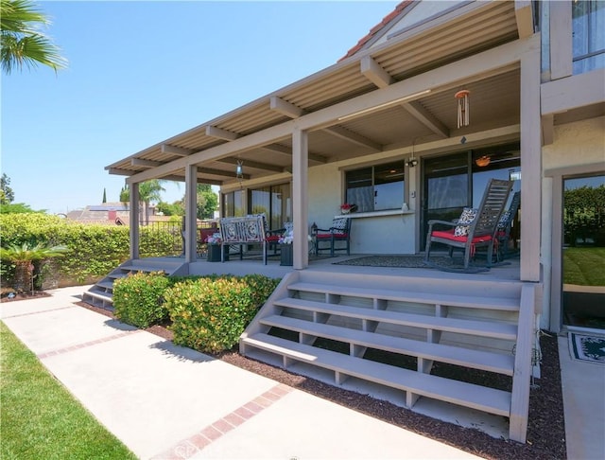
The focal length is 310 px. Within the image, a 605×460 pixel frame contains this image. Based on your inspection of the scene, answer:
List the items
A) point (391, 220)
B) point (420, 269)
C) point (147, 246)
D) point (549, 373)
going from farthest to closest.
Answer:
point (147, 246) → point (391, 220) → point (420, 269) → point (549, 373)

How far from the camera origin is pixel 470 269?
13.0ft

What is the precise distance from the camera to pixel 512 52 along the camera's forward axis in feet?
10.5

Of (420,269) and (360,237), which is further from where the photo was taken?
(360,237)

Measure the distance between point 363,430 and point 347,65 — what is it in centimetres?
382

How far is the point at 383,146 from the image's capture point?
23.9ft

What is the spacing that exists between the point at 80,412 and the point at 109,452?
820 mm

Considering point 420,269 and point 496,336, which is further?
point 420,269

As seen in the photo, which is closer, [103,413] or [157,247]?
[103,413]

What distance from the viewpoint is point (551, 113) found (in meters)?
3.23

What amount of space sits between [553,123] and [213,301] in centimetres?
527

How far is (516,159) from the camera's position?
5891mm

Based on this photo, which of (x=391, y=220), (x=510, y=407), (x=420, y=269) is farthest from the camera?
(x=391, y=220)

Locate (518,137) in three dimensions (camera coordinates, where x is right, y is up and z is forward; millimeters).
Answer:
(3840, 1638, 5559)

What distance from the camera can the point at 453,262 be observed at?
5.04 metres

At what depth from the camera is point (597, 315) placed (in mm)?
4742

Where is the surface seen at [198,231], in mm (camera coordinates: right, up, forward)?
(-3657, -50, 11047)

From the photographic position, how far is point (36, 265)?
9156 millimetres

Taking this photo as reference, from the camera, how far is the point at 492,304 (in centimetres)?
299

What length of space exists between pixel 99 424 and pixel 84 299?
6.66 meters

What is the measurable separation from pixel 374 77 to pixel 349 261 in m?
3.14

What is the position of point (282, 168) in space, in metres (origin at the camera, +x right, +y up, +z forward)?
(-0.61, 1.87, 9.42)

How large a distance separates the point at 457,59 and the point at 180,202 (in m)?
46.6
